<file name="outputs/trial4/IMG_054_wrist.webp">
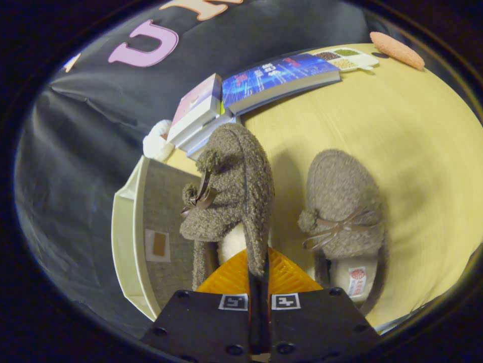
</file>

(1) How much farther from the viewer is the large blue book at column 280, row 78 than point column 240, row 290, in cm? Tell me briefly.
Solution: Estimated 19.6 cm.
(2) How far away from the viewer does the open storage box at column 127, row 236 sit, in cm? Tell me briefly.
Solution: 26.2 cm, roughly.
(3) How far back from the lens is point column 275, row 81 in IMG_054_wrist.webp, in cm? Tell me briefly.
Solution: 27.4 cm from the camera.
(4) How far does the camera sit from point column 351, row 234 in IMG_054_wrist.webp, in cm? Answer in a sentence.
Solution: It's 10.9 cm away.
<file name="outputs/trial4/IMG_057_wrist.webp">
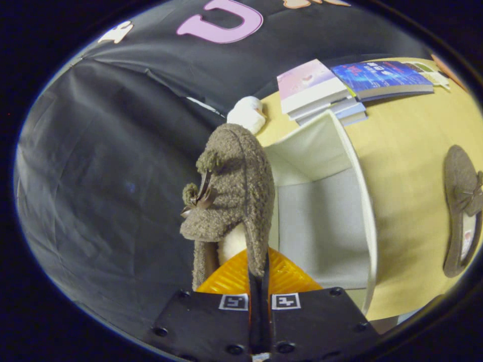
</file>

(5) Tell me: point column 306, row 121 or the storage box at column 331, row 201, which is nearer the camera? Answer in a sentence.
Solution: It looks like the storage box at column 331, row 201 is nearer.
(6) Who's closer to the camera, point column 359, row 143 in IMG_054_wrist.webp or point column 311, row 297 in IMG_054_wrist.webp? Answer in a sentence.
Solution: That's point column 311, row 297 in IMG_054_wrist.webp.
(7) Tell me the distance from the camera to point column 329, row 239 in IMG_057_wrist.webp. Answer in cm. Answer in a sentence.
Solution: It's 23.3 cm away.
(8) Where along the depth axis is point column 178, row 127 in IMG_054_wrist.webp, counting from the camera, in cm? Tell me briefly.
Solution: Roughly 35.6 cm from the viewpoint.
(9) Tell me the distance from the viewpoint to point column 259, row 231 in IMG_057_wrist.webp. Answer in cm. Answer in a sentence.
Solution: That's 11.3 cm.
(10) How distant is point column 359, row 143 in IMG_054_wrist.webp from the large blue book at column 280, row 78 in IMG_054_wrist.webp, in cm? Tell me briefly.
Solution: Estimated: 22.2 cm.
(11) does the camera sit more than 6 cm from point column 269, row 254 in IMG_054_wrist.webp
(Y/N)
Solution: Y.
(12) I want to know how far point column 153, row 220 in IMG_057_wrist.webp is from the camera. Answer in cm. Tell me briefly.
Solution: Looks like 56.8 cm.
